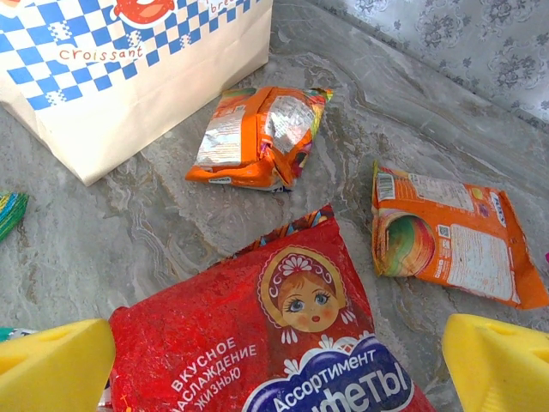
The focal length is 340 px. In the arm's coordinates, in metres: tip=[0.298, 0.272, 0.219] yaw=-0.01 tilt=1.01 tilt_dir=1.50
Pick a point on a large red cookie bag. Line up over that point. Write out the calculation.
Large red cookie bag: at (268, 332)
Where the gripper would land: (258, 382)
Offset right in the image ≈ 0.007 m
Offset up in the image ≈ 0.031 m
Image right, in the arm's axes = (cos(yaw), sin(yaw)) = (cos(-0.01), sin(-0.01)) = (1.000, -0.010)
Image up, in the arm's axes = (-sin(yaw), cos(yaw)) = (0.010, 1.000)
Move = offset right × image right + offset up × image up = 0.007 × (1.000, -0.010) + 0.031 × (0.010, 1.000) = (0.007, 0.031) m
Target = tip + move = (0.298, 0.272) + (0.007, 0.031) = (0.305, 0.303) m
Length of the move = √(0.007² + 0.031²) = 0.032 m
Lined up already (within 0.02 m)? 0.032 ≥ 0.02, so no
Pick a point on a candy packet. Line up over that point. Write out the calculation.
Candy packet: at (443, 232)
Where the gripper would land: (258, 382)
Offset right in the image ≈ 0.168 m
Offset up in the image ≈ 0.122 m
Image right, in the arm's axes = (cos(yaw), sin(yaw)) = (cos(-0.01), sin(-0.01)) = (1.000, -0.010)
Image up, in the arm's axes = (-sin(yaw), cos(yaw)) = (0.010, 1.000)
Move = offset right × image right + offset up × image up = 0.168 × (1.000, -0.010) + 0.122 × (0.010, 1.000) = (0.169, 0.120) m
Target = tip + move = (0.298, 0.272) + (0.169, 0.120) = (0.467, 0.392) m
Length of the move = √(0.169² + 0.120²) = 0.207 m
Lined up already (within 0.02 m)? 0.207 ≥ 0.02, so no
